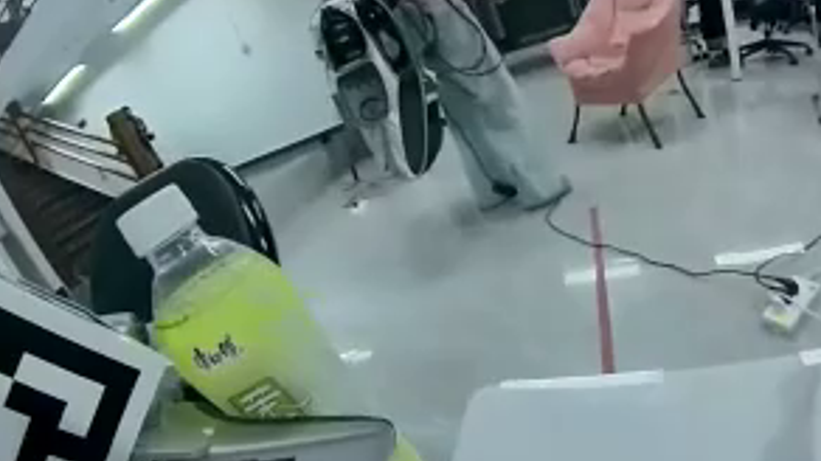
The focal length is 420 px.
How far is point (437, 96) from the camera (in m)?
1.717
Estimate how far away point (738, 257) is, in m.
1.115
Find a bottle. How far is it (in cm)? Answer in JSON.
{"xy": [229, 316], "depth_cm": 16.0}
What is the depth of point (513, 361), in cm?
112.3
